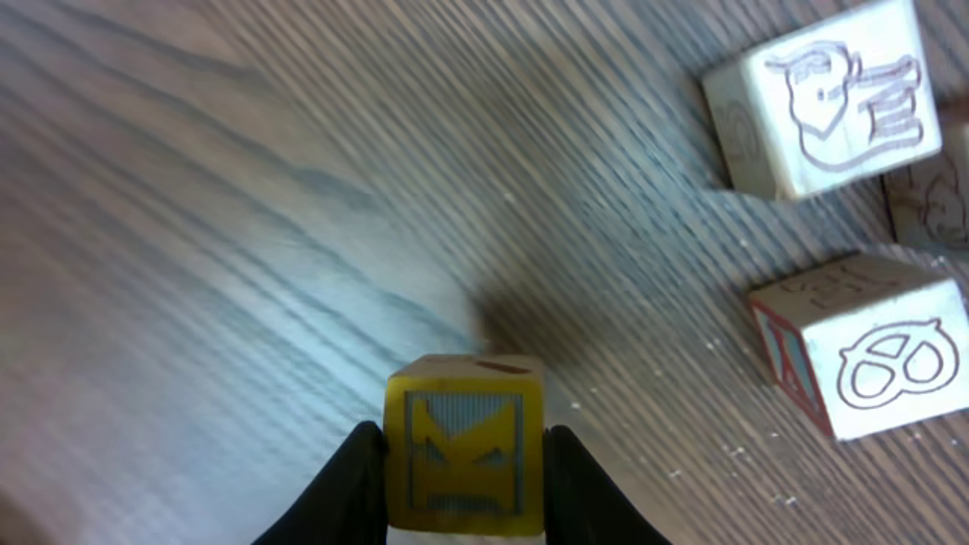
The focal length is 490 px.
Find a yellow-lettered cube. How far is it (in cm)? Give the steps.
Location: (462, 407)
Opposite edges: (389, 445), (541, 445)
Size in pixels = 541 - 389 = 152 px
Actual size ~ 2.8 cm
Distance = focal length * actual size / size in pixels = 490 * 2.8 / 152 = 9.0 cm
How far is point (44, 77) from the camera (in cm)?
14.2
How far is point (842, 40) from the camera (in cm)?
9.0
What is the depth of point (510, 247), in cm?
13.7
